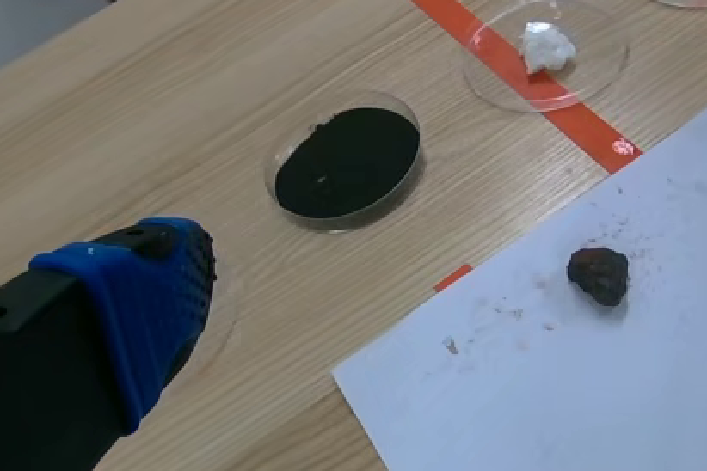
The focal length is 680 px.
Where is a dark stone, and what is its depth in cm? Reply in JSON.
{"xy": [597, 270], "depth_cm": 28.1}
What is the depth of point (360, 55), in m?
0.416
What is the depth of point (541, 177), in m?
0.334
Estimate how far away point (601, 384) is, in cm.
27.2
